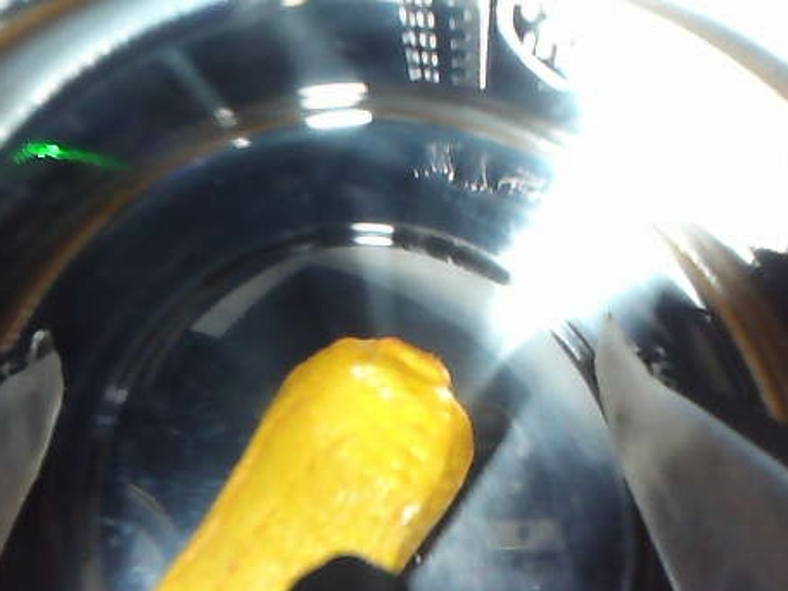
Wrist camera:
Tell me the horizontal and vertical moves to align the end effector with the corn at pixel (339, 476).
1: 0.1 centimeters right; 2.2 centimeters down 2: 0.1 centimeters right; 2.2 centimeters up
1
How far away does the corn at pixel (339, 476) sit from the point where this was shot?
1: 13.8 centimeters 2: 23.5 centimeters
1
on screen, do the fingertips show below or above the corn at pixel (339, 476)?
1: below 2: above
2
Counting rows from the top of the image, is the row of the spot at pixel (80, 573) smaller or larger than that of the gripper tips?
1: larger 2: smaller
1
